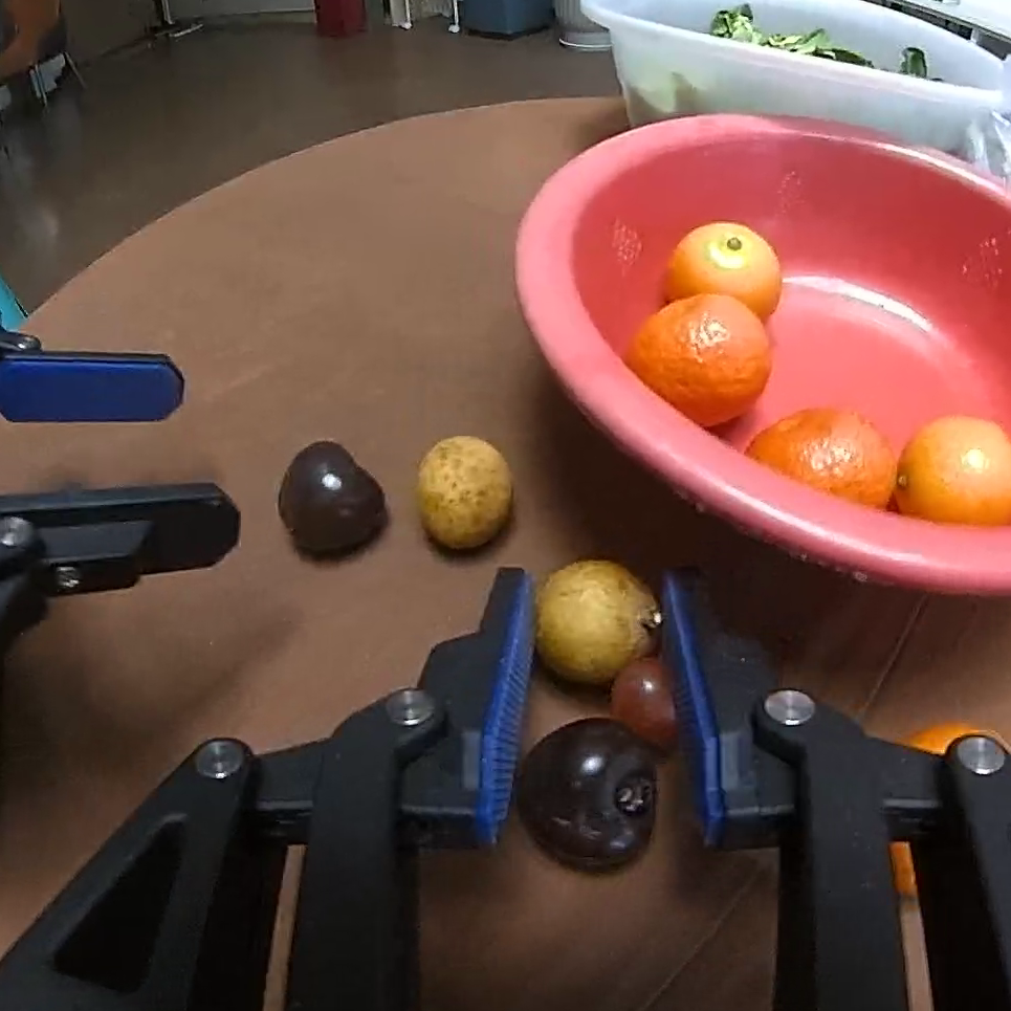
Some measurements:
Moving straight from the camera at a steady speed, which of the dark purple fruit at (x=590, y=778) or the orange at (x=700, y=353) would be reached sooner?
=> the dark purple fruit
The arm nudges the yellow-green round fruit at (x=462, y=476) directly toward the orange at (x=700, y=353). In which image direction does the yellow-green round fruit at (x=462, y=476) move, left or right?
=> right
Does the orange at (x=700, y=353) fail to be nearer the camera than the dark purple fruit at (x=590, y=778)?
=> yes
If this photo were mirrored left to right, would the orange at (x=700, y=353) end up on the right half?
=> no
